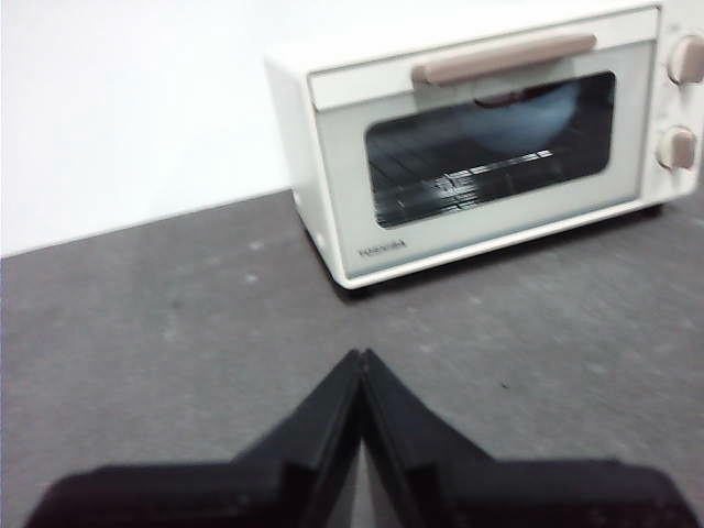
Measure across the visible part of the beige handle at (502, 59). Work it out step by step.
True size ≈ 13.4 cm
Opposite edges: (412, 79), (595, 40)
Size in pixels = √((595 - 412)² + (79 - 40)²) = 187 px
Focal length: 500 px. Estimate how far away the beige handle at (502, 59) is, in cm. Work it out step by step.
Depth = focal length × true size / size in pixels = 500 × 13.4 / 187 = 35.8 cm
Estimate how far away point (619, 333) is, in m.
0.363
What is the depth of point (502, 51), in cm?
35.5
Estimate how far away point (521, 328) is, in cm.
38.4
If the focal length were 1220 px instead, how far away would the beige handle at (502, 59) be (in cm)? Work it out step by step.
Depth = focal length × true size / size in pixels = 1220 × 13.4 / 187 = 87.4 cm
